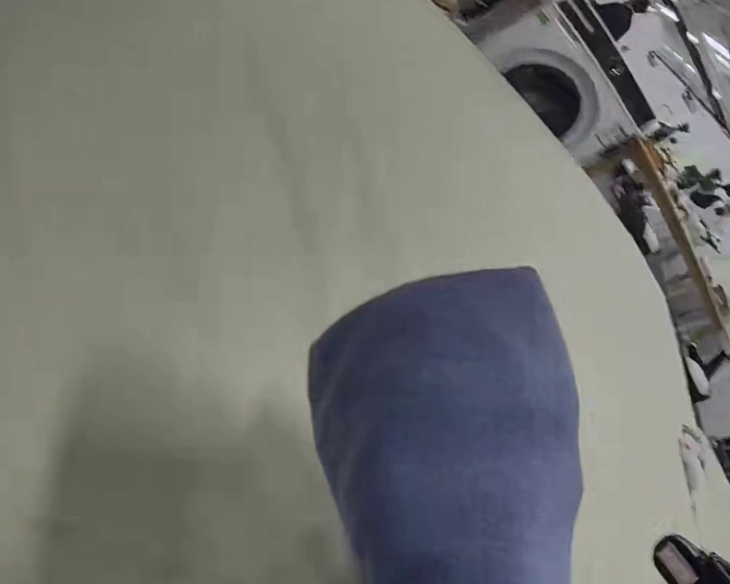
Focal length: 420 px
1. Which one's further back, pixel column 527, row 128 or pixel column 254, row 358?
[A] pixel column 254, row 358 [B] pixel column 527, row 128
B
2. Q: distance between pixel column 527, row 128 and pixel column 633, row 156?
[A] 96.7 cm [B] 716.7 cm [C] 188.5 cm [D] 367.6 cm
A
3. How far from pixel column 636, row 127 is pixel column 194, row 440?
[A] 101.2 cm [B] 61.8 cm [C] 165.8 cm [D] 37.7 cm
C
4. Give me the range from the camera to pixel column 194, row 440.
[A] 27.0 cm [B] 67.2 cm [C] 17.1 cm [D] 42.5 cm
C
